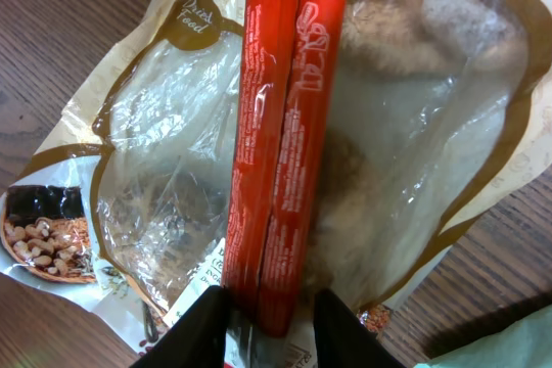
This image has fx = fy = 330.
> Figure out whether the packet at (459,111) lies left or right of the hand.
right
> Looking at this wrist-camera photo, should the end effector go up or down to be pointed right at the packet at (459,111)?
up
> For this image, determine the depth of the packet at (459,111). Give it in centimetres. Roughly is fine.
8 cm
